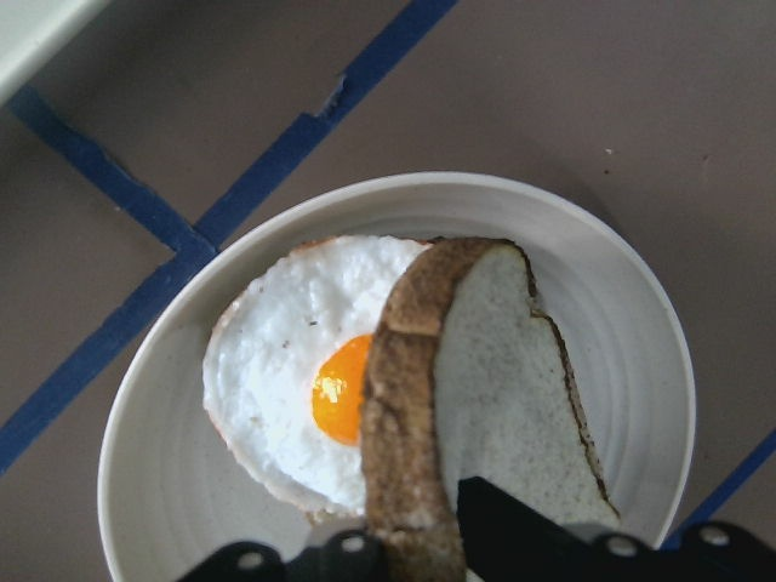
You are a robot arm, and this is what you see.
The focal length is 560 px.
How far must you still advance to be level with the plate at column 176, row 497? Around 2.0 centimetres
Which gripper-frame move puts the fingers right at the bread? Right 0.7 centimetres, up 3.7 centimetres, back 2.1 centimetres
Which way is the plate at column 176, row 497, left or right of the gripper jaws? Left
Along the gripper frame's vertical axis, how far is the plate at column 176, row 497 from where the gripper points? Down 0.9 centimetres
